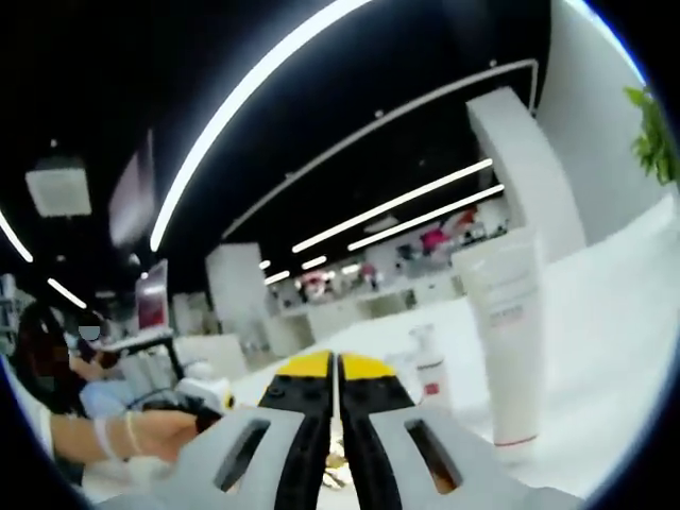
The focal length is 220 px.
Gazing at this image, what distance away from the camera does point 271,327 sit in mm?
3467

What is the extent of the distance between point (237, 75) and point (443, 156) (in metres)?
3.52

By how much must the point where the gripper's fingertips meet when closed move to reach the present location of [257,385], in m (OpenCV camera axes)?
(-0.218, 0.283, 0.357)

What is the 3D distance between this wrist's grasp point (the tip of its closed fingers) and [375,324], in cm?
85.8

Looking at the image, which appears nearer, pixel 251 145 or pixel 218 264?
pixel 251 145

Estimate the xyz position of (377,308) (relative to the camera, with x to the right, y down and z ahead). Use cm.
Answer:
(55.1, 75.9, 303.4)

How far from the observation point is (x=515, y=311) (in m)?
0.10

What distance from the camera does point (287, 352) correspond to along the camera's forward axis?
3404mm

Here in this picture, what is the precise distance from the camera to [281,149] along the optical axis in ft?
9.03

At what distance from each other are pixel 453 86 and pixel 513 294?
2.87 metres

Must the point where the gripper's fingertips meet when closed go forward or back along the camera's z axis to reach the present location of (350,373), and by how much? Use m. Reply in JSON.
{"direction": "back", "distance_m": 0.042}

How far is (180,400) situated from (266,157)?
10.399ft

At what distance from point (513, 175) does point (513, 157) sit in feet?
0.72

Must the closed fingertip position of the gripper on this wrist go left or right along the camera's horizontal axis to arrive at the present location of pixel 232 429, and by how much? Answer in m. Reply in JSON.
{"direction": "left", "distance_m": 0.042}

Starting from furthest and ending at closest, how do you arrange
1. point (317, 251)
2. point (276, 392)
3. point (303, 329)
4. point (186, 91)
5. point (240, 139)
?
point (317, 251) → point (303, 329) → point (240, 139) → point (186, 91) → point (276, 392)

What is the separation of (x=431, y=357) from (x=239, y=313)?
423.9 centimetres

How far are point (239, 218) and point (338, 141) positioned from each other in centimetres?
241.0

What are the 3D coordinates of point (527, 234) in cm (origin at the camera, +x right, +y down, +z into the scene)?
(11.1, -1.1, 9.8)

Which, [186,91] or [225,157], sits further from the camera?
[225,157]

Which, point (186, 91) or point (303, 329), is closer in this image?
point (186, 91)

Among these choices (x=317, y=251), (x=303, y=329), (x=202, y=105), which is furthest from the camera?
(x=317, y=251)

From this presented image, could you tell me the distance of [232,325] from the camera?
12.081 feet

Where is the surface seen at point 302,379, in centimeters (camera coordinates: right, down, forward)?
(-1.4, 5.0, 7.9)

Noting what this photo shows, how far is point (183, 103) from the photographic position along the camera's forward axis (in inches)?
57.10

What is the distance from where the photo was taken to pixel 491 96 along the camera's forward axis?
1.76 meters

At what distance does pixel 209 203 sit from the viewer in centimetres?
339.1

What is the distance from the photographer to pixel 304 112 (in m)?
2.21
